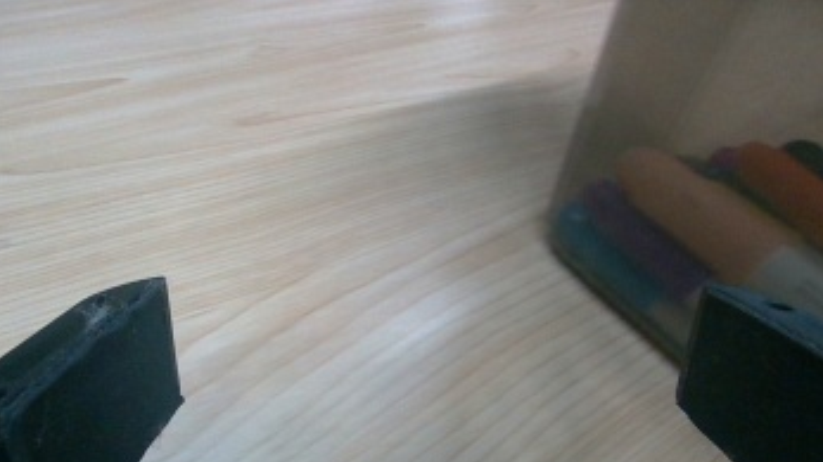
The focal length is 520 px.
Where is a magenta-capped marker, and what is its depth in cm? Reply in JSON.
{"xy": [632, 233], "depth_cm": 16.6}
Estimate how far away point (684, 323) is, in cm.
15.9
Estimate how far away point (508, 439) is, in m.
0.14
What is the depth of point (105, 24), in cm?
27.3
